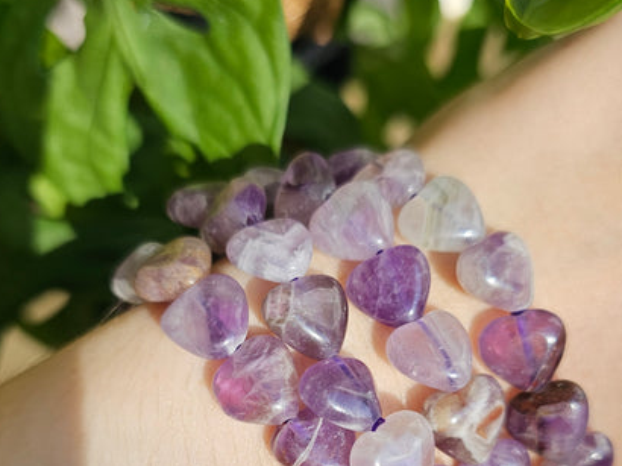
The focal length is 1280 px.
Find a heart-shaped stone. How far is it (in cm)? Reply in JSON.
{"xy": [468, 419], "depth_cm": 15.8}
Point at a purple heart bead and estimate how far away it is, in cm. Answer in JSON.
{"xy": [308, 314], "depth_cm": 15.3}
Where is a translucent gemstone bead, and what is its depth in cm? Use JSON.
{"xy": [258, 381], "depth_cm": 15.2}
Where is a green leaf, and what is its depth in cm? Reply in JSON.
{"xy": [88, 117], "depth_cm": 16.7}
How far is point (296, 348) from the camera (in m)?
0.15
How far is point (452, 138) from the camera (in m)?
0.17
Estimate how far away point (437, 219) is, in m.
0.16
